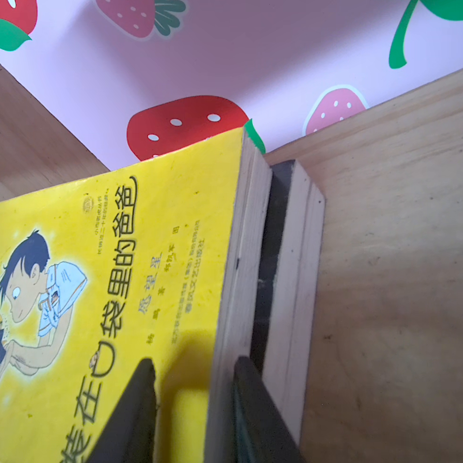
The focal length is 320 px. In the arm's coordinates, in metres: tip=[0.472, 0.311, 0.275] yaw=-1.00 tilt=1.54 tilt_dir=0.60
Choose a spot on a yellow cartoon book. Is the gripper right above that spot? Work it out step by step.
Yellow cartoon book: at (117, 266)
Where the gripper would land: (197, 383)
Gap right in the image ≈ -0.031 m
Gap up in the image ≈ 0.056 m
Image right, in the arm's axes = (cos(yaw), sin(yaw)) = (cos(-1.00), sin(-1.00)) = (0.540, -0.841)
Image up, in the arm's axes = (-sin(yaw), cos(yaw)) = (0.841, 0.540)
Move = gap right × image right + gap up × image up = -0.031 × (0.540, -0.841) + 0.056 × (0.841, 0.540) = (0.030, 0.056) m
New position = tip + move = (0.472, 0.311) + (0.030, 0.056) = (0.502, 0.367) m
Length of the move = √(0.030² + 0.056²) = 0.064 m
Lined up (within 0.02 m)? 0.064 ≥ 0.02, so no
